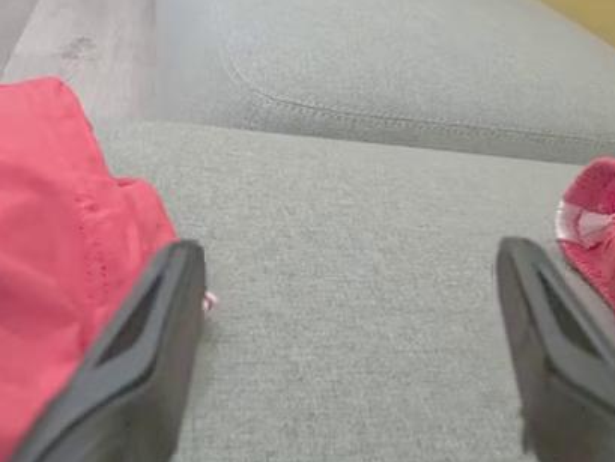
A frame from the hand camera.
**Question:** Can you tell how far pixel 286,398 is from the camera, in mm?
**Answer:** 229 millimeters

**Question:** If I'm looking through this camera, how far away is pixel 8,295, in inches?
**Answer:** 7.6 inches

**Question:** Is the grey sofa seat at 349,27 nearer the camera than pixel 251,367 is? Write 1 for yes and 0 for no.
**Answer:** 0

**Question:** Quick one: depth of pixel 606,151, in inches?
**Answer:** 25.6 inches

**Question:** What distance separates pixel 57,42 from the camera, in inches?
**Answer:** 59.3 inches

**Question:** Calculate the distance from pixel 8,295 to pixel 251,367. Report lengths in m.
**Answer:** 0.079 meters

